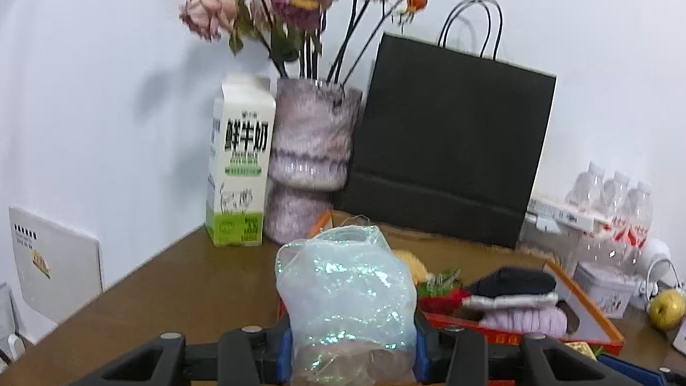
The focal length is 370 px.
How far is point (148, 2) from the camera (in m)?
0.57
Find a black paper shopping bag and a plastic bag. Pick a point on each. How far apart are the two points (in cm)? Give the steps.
Black paper shopping bag: pixel (448, 139), depth ≈ 48.2 cm
Plastic bag: pixel (348, 294), depth ≈ 12.1 cm
Gap in the image plane ≈ 18.6 cm
Depth gap = 48.2 − 12.1 = 36.1 cm
Total distance = √(gap in the image plane² + depth gap²) = √(18.6² + 36.1²) = 40.6 cm
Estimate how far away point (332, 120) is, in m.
0.48
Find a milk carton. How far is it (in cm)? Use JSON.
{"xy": [246, 108], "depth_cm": 45.1}
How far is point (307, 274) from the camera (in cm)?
12.6
